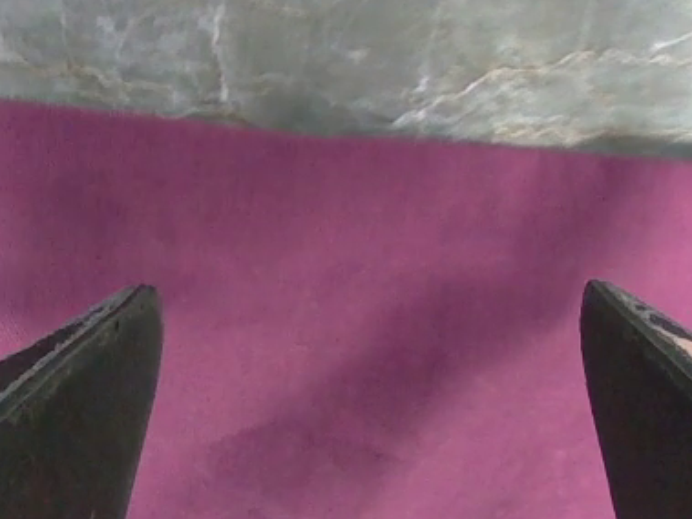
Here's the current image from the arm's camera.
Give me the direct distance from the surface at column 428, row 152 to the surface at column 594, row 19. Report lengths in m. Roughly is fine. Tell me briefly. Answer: roughly 0.05 meters
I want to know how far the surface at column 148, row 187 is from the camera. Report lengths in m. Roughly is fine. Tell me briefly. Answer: 0.16 meters, roughly.
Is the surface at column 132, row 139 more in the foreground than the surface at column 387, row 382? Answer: yes
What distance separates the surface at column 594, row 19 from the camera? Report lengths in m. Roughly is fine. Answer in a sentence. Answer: The depth is 0.16 meters.
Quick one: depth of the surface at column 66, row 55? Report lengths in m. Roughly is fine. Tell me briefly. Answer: 0.15 meters from the camera.
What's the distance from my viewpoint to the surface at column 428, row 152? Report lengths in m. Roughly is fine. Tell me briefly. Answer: Roughly 0.17 meters from the viewpoint.
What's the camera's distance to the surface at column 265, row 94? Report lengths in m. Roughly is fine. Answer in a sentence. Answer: The depth is 0.16 meters.
